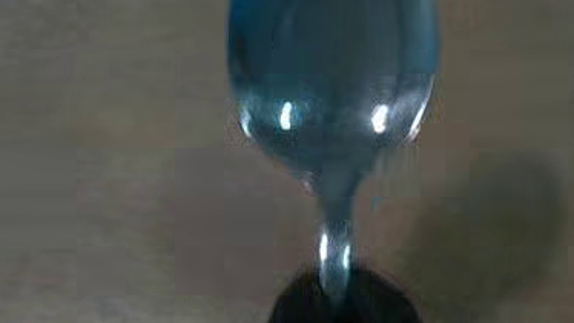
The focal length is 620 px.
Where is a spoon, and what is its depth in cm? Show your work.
Location: (330, 20)
Opposite edges: (229, 73), (436, 73)
Apparent size = 436 - 229 = 207 px
Actual size ≈ 3.7 cm
Distance from the camera = focal length · actual size / apparent size = 620 · 3.7 / 207 = 11.1 cm
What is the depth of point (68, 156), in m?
0.196
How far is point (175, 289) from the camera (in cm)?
16.0
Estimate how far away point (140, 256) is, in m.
0.169
